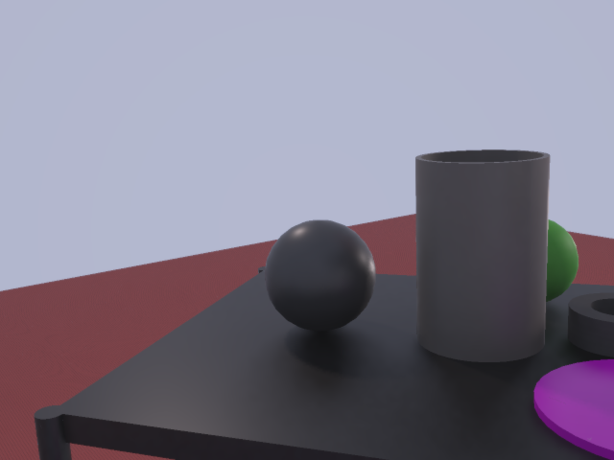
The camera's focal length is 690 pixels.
Need depth of the ball near (319, 275) from the camera.
A: 15.0 inches B: 10.4 inches
A

Need depth of the mug near (482, 253) from the camera.
A: 13.7 inches B: 38.5 inches C: 19.4 inches D: 27.3 inches
A

Need depth of the spot at (19, 423) from the camera.
A: 220.2 inches B: 48.9 inches C: 103.7 inches
C

Need depth of the spot at (279, 446) from the camera.
A: 11.3 inches B: 6.4 inches
A

Need depth of the spot at (481, 315) from the camera.
A: 21.5 inches B: 14.0 inches C: 32.9 inches D: 9.1 inches
B

Need depth of the spot at (395, 383) from the camera.
A: 13.3 inches B: 7.9 inches
A

From this vantage point, how far off is the spot at (376, 288)?
A: 31.7 inches B: 7.5 inches C: 19.6 inches D: 12.1 inches
C

The ball near (319, 275) is how far from the mug near (482, 253)?
A: 1.2 inches B: 3.5 inches C: 2.0 inches D: 0.7 inches
B

